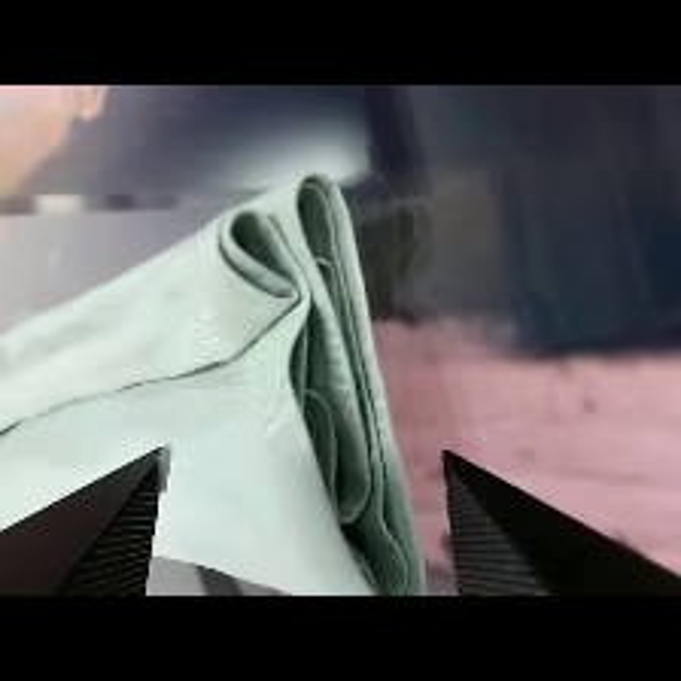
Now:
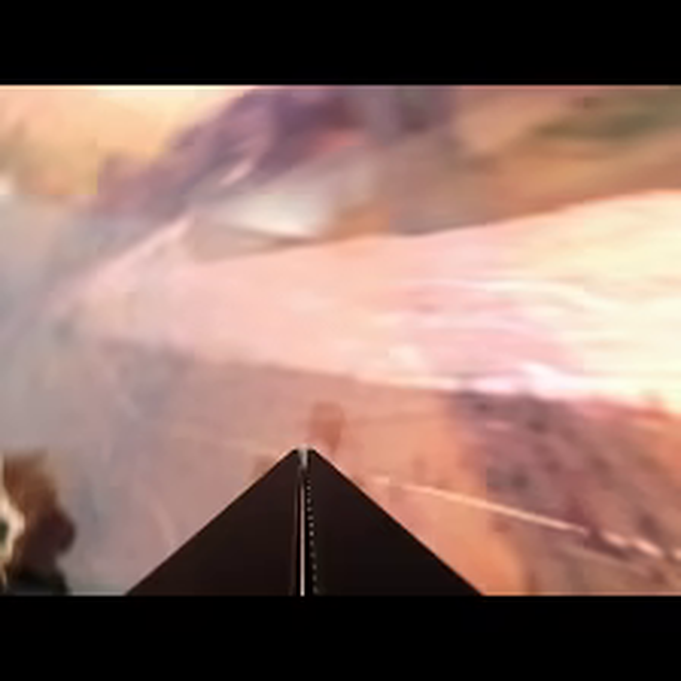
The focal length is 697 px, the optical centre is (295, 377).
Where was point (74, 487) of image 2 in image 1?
out of view
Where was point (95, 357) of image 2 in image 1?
out of view
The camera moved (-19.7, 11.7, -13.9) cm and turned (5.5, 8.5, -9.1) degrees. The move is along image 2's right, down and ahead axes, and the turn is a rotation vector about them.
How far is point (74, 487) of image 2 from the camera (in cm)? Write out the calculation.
Same point in image 1: out of view, so can't triangulate
Depth by eye ≈ 74.9 cm
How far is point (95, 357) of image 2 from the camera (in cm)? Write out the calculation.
Same point in image 1: out of view, so can't triangulate
Depth by eye ≈ 71.5 cm
